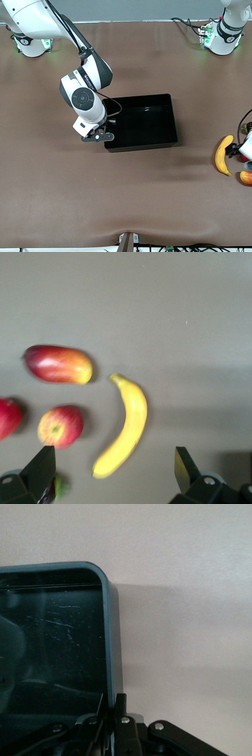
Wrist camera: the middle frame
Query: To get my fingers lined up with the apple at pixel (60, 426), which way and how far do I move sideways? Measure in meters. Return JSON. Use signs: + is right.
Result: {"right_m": -0.099}
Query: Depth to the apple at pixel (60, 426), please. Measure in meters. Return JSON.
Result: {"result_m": 0.329}
